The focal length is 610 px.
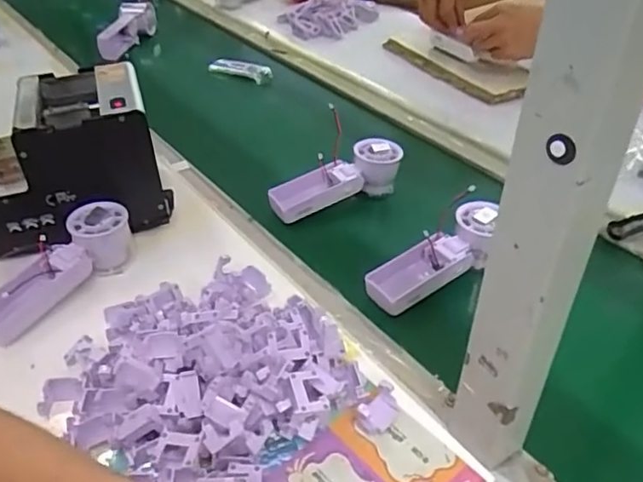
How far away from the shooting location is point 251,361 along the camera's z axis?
1.490ft

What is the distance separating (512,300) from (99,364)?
32.6 cm

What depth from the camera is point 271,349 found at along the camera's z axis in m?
0.463

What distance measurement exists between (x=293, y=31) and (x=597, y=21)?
91.8 cm

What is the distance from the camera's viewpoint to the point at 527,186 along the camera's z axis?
0.317 m

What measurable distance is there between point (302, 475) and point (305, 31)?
0.892 meters

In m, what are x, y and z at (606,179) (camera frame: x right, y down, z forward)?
(0.142, -0.031, 0.308)

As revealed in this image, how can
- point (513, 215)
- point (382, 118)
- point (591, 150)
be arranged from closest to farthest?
point (591, 150)
point (513, 215)
point (382, 118)

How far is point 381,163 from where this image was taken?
72.0 cm

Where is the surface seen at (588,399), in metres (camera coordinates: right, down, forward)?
(0.310, 0.184, 0.717)

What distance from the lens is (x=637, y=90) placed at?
10.97 inches

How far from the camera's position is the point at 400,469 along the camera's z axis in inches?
17.46

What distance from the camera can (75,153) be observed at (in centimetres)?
59.1

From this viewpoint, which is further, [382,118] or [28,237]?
[382,118]

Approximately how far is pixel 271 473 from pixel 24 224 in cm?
36.9

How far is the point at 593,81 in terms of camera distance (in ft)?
0.897

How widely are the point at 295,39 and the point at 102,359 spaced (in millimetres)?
776

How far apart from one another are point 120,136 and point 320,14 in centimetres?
65.4

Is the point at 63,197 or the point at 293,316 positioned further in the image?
the point at 63,197

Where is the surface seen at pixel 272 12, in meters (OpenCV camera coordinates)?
(-0.102, -0.479, 1.272)

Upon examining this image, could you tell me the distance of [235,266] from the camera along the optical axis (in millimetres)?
585

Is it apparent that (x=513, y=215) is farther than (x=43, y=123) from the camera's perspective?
No

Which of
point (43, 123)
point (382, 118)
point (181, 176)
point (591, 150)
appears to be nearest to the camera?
point (591, 150)
